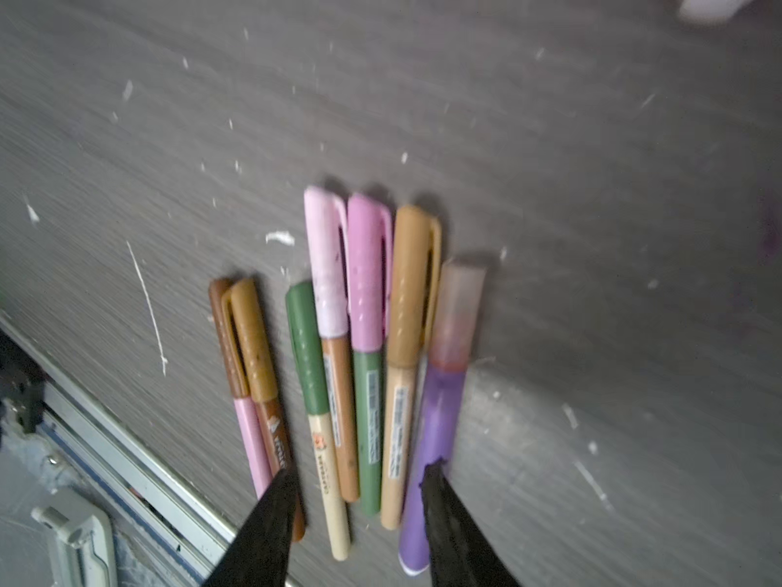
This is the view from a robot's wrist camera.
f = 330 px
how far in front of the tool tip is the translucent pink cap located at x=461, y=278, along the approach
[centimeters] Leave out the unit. 4.4
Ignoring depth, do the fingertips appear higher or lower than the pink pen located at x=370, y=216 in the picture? lower
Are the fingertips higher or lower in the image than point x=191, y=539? higher
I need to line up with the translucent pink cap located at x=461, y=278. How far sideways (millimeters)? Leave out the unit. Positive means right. 36
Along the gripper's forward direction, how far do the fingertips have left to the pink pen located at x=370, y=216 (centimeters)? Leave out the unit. 6.3
